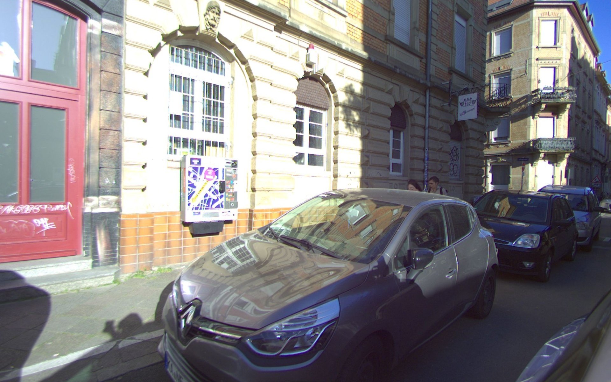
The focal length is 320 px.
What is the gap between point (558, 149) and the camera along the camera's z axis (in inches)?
868

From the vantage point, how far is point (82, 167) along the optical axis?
461cm

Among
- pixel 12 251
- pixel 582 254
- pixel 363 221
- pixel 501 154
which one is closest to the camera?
pixel 363 221

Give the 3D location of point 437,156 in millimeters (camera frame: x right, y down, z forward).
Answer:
(4500, -999, 10480)

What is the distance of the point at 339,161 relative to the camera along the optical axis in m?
7.72

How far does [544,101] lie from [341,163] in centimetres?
2231

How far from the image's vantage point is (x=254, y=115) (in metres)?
6.11

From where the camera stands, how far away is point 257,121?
236 inches

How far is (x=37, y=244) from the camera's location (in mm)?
4307

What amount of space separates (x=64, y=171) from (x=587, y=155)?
3770cm

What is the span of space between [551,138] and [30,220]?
27.9 meters

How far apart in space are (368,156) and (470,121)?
6.19 m

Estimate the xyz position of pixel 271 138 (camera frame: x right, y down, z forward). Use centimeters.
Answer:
(-61, -95, 637)

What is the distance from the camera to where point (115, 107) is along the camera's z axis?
461 centimetres

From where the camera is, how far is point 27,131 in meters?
4.23

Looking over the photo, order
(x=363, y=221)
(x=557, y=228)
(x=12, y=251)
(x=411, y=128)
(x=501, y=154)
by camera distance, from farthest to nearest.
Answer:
(x=501, y=154) → (x=411, y=128) → (x=557, y=228) → (x=12, y=251) → (x=363, y=221)

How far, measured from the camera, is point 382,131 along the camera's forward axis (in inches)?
343

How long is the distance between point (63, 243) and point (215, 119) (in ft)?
9.73

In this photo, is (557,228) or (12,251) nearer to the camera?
(12,251)

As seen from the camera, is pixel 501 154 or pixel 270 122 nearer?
pixel 270 122

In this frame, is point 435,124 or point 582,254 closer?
point 582,254

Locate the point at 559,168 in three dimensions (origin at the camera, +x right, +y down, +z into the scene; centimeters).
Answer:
(1883, -129, 2300)

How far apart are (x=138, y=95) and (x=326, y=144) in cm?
440
